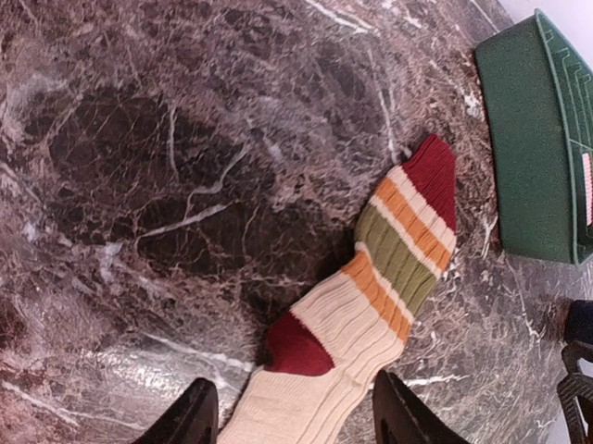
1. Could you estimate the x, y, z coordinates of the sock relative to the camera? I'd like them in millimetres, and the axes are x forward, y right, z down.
177, 24, 71
